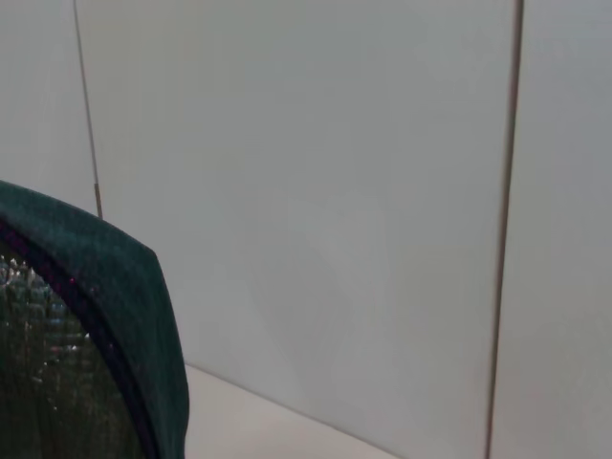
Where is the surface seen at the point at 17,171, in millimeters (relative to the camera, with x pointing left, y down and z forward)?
(312, -63, 619)

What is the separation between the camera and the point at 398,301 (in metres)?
0.345

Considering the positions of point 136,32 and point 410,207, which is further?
point 136,32

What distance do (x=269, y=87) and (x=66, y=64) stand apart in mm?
249

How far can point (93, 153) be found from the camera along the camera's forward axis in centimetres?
54.5

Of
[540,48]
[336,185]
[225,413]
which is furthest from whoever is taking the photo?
[225,413]

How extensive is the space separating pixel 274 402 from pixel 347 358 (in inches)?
4.23

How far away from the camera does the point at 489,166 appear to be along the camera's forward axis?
285mm

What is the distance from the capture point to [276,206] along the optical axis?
39.7cm

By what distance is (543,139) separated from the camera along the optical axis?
0.879ft

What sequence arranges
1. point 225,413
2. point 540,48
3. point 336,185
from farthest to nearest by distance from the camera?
point 225,413 > point 336,185 > point 540,48

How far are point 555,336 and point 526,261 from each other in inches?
1.56

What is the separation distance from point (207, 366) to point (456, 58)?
35.7 centimetres

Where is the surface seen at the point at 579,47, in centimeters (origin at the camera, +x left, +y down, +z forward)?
(-11.4, -7.9, 25.1)

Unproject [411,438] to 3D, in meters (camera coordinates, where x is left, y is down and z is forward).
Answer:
(-0.063, 0.132, 0.371)

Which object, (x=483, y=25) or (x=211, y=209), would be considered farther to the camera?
(x=211, y=209)

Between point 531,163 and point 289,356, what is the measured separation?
0.236 m

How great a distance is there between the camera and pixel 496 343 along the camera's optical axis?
1.010 ft

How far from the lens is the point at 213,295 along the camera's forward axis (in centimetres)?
47.4

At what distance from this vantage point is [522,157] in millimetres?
275

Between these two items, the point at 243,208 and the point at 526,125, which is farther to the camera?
the point at 243,208

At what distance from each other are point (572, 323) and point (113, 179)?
16.24 inches

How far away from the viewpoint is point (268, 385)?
0.466m
